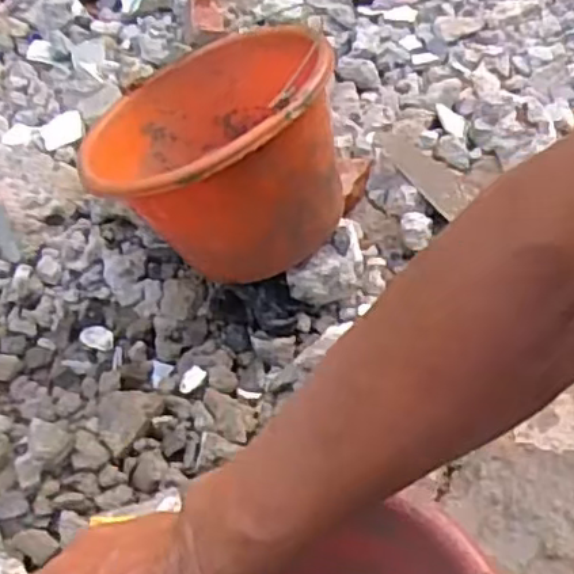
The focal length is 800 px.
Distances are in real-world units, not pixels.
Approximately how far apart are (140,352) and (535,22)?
67.4 centimetres

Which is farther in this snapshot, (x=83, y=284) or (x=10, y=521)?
(x=83, y=284)

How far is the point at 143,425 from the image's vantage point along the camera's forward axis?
681 mm

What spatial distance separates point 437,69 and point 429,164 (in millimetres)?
179

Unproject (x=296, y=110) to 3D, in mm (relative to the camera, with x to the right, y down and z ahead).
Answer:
(7, -135, 604)

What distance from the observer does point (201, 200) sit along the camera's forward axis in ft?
2.220

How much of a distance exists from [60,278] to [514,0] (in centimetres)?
70.0

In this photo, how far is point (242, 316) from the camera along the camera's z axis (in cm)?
73.1

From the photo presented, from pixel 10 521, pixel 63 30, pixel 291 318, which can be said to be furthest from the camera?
pixel 63 30

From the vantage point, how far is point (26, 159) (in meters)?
0.842

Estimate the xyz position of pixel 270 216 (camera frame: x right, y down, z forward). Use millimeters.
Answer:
(-14, -63, 706)

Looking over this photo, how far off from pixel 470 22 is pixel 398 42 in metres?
0.098

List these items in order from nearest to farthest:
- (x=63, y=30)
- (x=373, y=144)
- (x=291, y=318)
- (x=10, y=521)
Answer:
1. (x=10, y=521)
2. (x=291, y=318)
3. (x=373, y=144)
4. (x=63, y=30)

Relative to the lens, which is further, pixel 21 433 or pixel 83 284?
pixel 83 284

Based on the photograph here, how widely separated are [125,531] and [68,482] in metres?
0.280

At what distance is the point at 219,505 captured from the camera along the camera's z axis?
37.4 centimetres

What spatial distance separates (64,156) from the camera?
0.888 m

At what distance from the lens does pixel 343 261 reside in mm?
727

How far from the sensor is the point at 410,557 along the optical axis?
1.677 ft

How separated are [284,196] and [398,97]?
34.1 cm

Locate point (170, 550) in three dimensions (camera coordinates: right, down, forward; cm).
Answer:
(-5.5, 12.3, 38.4)

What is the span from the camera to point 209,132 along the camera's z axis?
0.794 metres

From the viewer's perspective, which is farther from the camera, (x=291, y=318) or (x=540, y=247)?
(x=291, y=318)
